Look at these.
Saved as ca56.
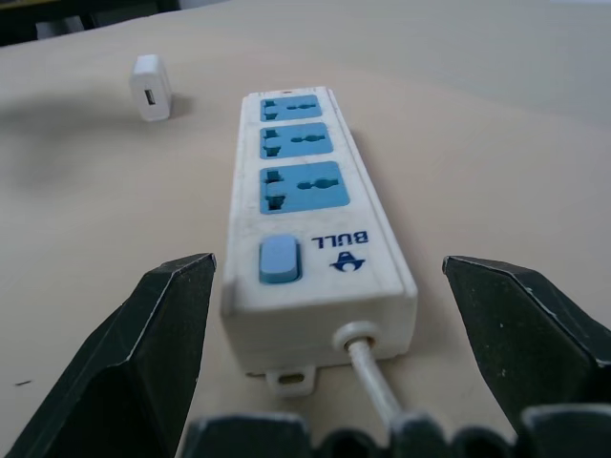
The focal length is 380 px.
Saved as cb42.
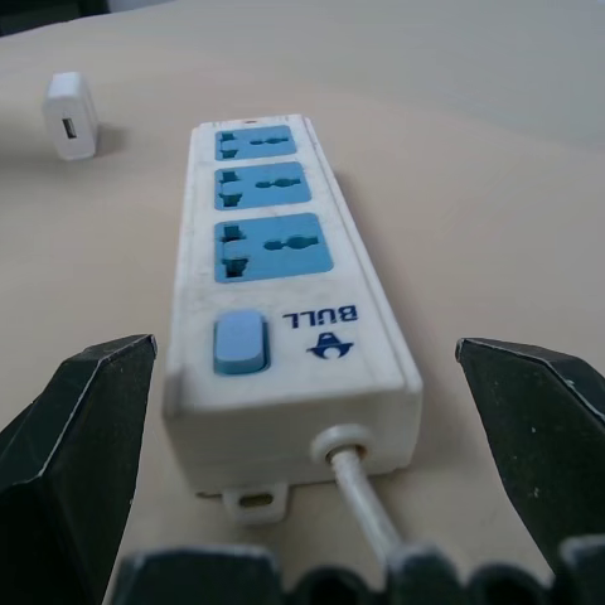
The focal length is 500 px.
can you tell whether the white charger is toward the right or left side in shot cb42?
Left
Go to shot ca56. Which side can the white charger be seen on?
Left
